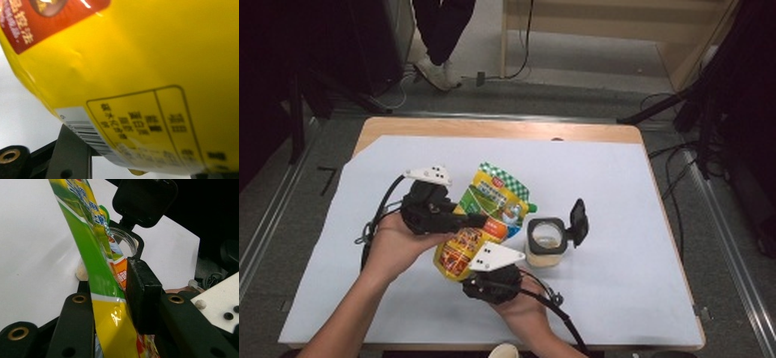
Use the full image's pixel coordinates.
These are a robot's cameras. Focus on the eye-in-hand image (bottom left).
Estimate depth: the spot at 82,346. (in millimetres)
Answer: About 52 mm
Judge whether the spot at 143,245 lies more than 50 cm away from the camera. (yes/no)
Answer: No
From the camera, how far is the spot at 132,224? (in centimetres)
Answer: About 27.4 cm
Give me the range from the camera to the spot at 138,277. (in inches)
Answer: About 3.2 in
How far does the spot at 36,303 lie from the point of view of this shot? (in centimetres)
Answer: About 23.1 cm
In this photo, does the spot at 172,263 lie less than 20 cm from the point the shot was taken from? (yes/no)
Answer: No
